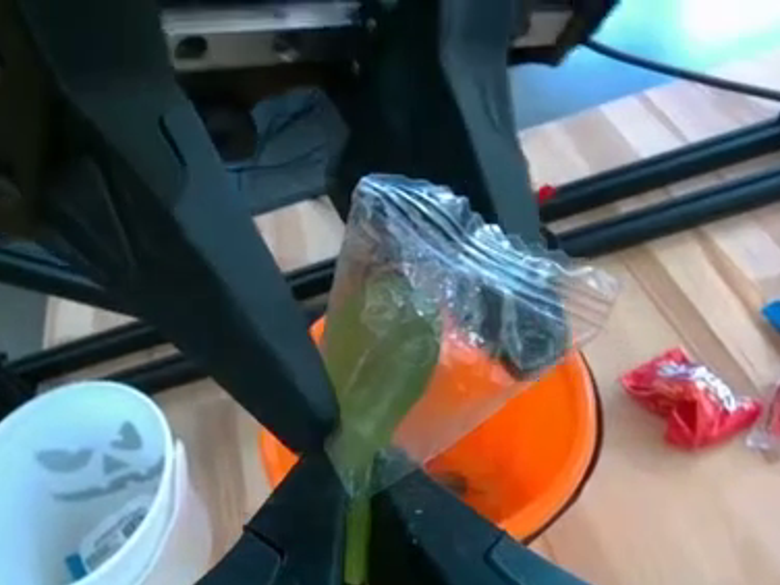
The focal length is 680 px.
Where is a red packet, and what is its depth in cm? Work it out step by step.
Position in the image: (673, 384)
Endpoints: (664, 434), (709, 369)
Apparent span = √((709 - 664)² + (434 - 369)²) = 79 px
True span ≈ 5.2 cm
Depth = focal length · true span / apparent span = 680 · 5.2 / 79 = 44.8 cm
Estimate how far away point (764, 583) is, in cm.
36.7
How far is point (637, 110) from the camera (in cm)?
62.9
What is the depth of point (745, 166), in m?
0.55
